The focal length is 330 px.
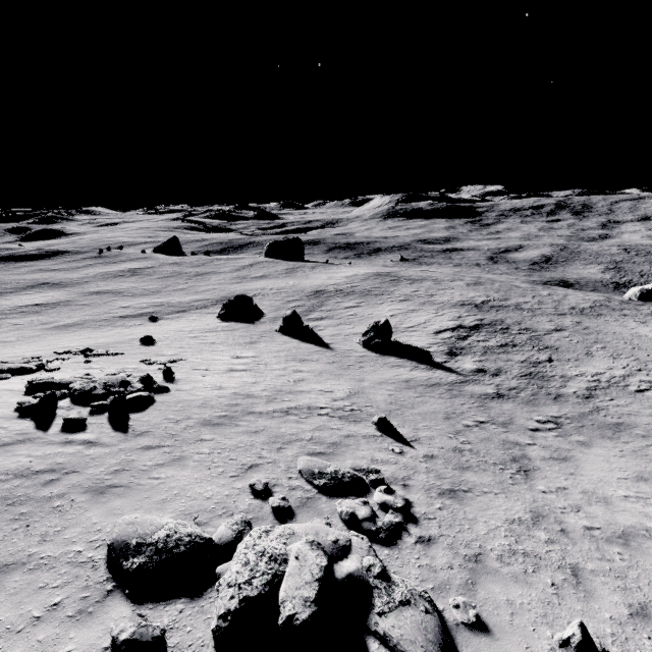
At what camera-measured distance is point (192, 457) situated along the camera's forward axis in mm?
9820

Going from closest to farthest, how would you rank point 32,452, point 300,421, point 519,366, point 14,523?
point 14,523, point 32,452, point 300,421, point 519,366

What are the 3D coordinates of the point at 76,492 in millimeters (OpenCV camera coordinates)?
(-5990, 4006, 7840)

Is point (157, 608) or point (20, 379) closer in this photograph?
point (157, 608)

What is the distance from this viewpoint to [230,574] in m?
5.80

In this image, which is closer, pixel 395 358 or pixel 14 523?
pixel 14 523

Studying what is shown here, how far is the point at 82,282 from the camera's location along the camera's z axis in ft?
224

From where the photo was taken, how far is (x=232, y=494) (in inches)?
331

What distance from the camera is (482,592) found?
6.57m

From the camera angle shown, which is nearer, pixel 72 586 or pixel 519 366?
pixel 72 586

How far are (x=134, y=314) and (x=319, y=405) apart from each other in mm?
38047

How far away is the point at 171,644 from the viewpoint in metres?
4.92

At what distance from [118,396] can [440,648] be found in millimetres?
12092

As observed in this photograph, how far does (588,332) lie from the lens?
29.0 metres

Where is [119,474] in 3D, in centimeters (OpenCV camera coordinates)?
(-549, 395, 868)

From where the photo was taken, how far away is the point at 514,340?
27.3m

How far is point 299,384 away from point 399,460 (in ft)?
25.4

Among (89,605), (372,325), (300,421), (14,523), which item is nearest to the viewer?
(89,605)

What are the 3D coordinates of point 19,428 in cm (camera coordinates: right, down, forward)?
(-977, 327, 1041)

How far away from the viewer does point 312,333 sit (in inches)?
1185

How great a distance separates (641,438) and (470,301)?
27.5 m

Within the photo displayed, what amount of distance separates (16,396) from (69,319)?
3570cm

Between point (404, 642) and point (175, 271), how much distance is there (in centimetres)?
8324
